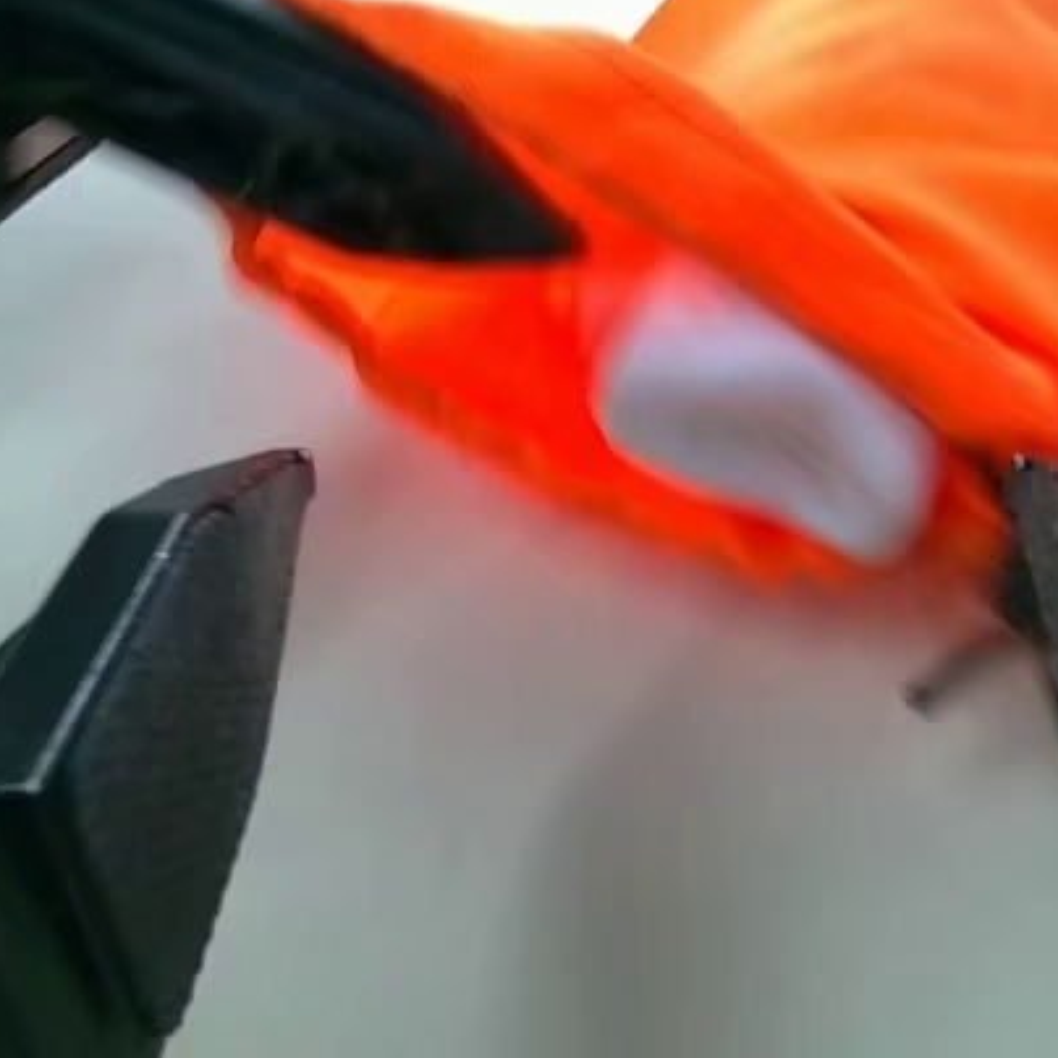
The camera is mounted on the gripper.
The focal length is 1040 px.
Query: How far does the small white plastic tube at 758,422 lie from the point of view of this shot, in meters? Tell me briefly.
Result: The small white plastic tube at 758,422 appears at a camera distance of 0.120 meters.
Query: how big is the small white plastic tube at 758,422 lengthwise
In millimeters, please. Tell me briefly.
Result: The longest side of the small white plastic tube at 758,422 is approximately 44 millimeters.
